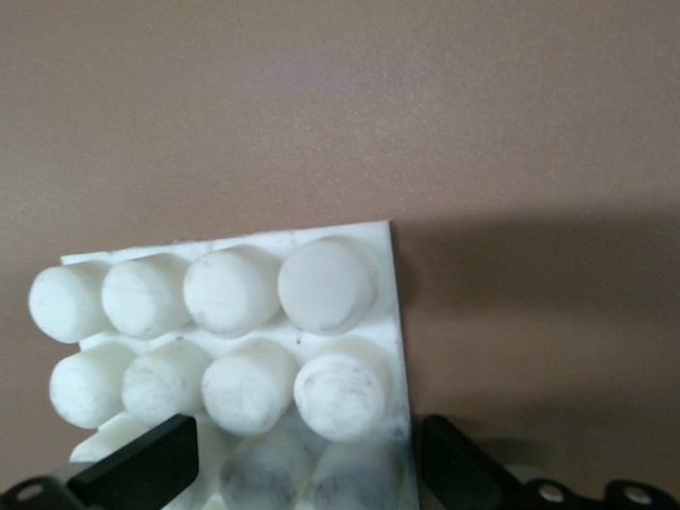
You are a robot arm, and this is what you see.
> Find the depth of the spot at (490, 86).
Looks like 4.4 inches.
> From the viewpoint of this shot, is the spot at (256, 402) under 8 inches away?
Yes.
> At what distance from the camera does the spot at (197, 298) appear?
Estimated at 4.7 inches.
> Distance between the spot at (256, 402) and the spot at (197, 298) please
They're about 1.4 inches apart.
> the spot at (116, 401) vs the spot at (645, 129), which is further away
The spot at (116, 401) is deeper.
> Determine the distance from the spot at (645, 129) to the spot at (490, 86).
I'd say 1.6 inches.
